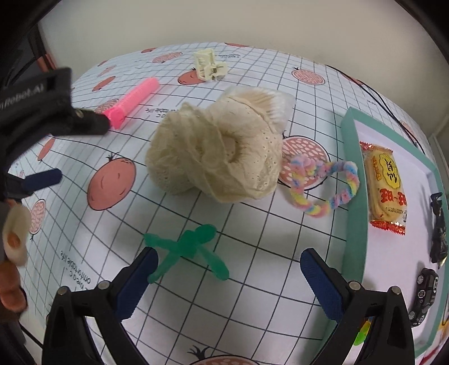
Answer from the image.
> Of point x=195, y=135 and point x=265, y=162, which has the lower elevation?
The one that's lower is point x=265, y=162.
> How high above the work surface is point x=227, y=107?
Relative to the work surface, the height of point x=227, y=107 is 4.7 cm.
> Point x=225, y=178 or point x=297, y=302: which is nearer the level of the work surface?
Of point x=225, y=178 and point x=297, y=302, point x=297, y=302 is lower.
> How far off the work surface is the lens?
The camera is 13.0 cm above the work surface.
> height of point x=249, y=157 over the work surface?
Measured up from the work surface, point x=249, y=157 is at 2.0 cm.
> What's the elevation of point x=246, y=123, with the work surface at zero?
Relative to the work surface, the height of point x=246, y=123 is 4.0 cm.
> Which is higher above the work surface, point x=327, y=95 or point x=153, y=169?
Of point x=327, y=95 and point x=153, y=169, point x=153, y=169 is higher.
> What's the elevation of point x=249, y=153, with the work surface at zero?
Measured up from the work surface, point x=249, y=153 is at 2.0 cm.
